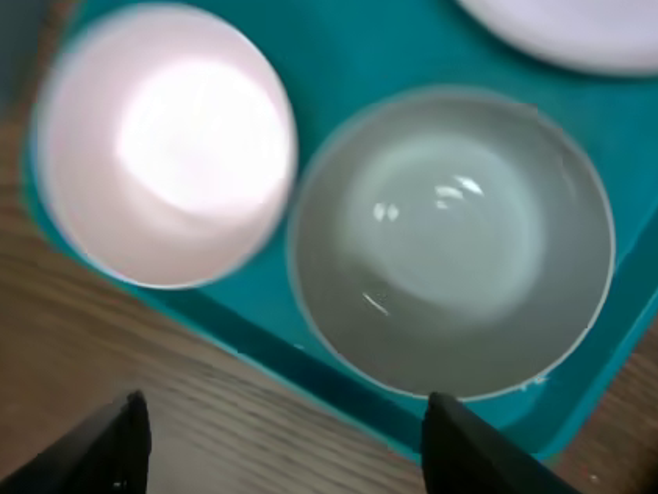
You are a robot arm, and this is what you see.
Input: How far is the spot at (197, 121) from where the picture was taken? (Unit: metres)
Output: Depth: 0.237 m.
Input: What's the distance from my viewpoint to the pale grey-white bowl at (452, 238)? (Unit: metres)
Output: 0.240 m, roughly.
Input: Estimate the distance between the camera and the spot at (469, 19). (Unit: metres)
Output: 0.233 m or so.
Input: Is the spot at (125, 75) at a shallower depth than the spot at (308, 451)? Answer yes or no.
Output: Yes
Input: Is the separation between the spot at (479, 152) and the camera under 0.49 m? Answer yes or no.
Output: Yes
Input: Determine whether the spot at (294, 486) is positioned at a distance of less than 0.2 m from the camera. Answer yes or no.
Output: No
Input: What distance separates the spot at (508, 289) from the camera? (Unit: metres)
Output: Somewhere near 0.235 m.
